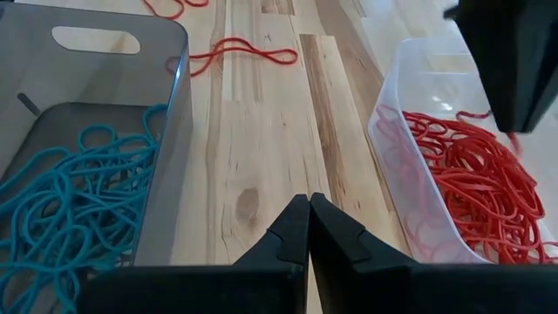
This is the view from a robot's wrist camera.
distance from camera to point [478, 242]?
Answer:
It's 20 cm away.
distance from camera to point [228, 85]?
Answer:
It's 28 cm away.
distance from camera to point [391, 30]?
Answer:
It's 37 cm away.
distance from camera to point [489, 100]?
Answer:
It's 16 cm away.
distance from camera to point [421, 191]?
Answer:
It's 19 cm away.
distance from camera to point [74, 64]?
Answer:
It's 21 cm away.
